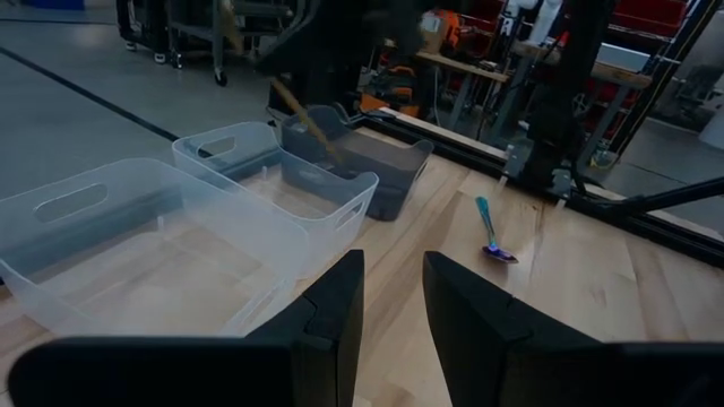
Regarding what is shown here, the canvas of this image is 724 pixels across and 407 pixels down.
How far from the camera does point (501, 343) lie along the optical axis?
0.195 feet

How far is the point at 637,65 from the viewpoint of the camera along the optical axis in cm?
222.3

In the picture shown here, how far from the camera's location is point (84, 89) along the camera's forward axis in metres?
2.68

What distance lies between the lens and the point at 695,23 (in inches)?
113.51

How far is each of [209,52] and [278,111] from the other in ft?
4.02

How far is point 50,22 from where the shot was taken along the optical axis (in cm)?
390.4

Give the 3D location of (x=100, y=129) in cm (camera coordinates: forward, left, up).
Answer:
(223.2, 162.7, 47.8)

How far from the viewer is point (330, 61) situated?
0.30 metres

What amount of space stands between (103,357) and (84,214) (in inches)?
14.30

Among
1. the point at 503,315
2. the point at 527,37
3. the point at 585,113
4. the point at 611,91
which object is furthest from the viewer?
the point at 611,91

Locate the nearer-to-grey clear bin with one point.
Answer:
(296, 180)

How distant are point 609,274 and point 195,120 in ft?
9.06

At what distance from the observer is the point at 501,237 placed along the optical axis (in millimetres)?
520

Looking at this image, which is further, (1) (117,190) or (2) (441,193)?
(2) (441,193)

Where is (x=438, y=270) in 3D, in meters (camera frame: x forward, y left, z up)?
(0.090, -0.018, -0.016)

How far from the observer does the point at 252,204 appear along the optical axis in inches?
13.22

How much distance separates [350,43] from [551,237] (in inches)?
17.00

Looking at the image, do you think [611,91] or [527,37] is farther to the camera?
[611,91]
